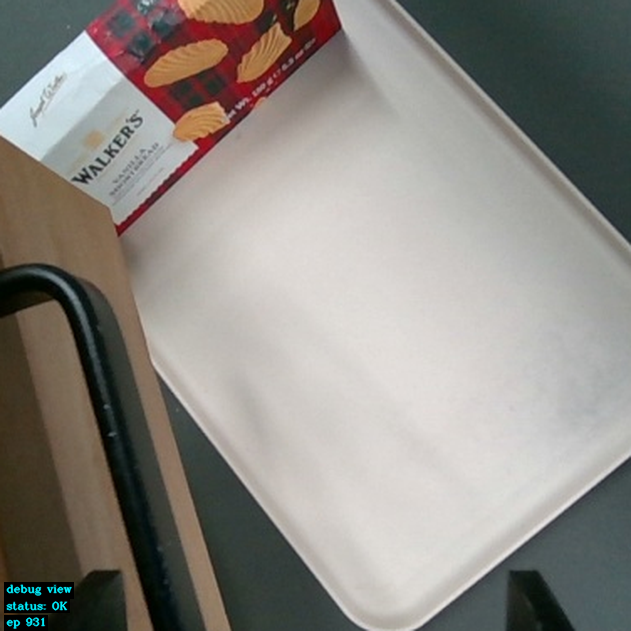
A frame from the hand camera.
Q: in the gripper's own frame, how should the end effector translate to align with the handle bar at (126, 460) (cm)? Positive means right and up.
[-4.8, +2.6]
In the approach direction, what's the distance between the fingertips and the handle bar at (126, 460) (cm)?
1.4
